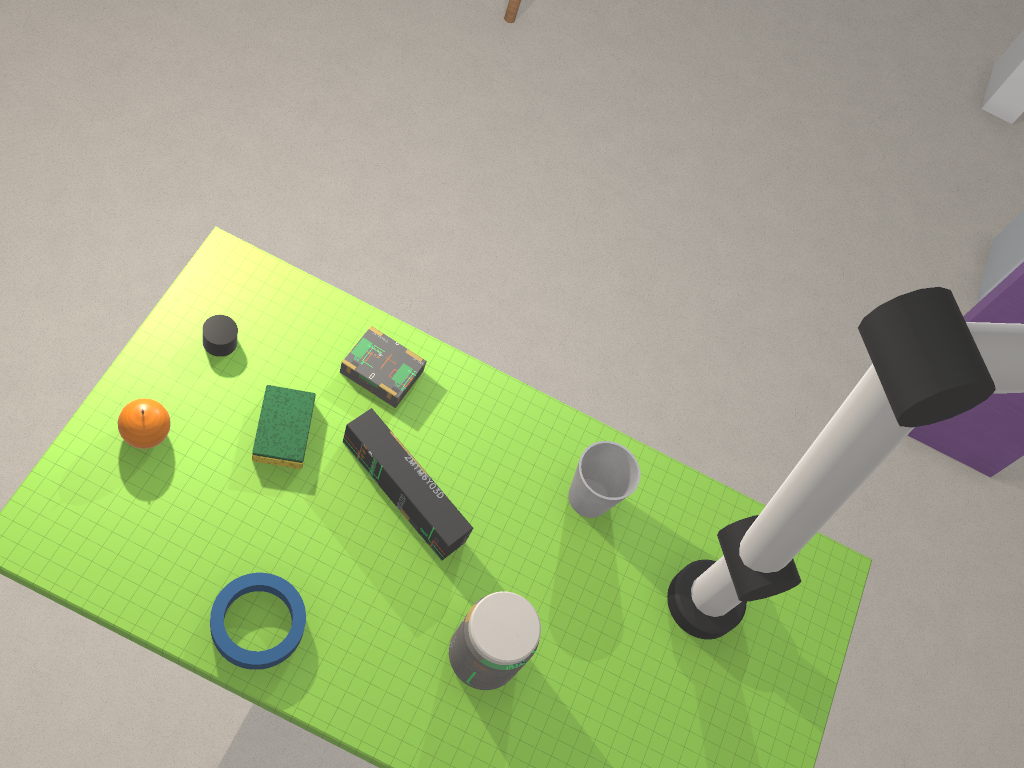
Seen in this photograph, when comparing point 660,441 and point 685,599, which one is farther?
point 660,441

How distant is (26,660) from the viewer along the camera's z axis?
6.345 feet

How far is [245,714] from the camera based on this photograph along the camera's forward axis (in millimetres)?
1972

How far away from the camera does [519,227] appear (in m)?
2.580

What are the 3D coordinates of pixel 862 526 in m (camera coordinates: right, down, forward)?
(0.739, 0.300, 2.421)

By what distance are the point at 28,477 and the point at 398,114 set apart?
60.69 inches

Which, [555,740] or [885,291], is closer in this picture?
[555,740]

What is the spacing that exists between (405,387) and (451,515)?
188 millimetres

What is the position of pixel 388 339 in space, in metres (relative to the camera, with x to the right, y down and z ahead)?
(-0.160, -0.057, 1.483)

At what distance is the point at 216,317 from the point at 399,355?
0.234 metres

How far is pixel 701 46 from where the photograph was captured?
297.9cm

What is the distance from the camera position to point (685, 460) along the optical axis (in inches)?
94.42

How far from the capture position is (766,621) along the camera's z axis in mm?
1451

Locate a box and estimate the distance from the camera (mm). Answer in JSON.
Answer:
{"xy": [407, 484], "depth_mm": 1371}

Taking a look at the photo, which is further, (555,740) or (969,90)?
(969,90)

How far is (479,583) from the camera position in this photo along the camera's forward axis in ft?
4.560

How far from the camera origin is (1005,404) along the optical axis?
7.680ft

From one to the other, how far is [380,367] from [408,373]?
0.119 ft
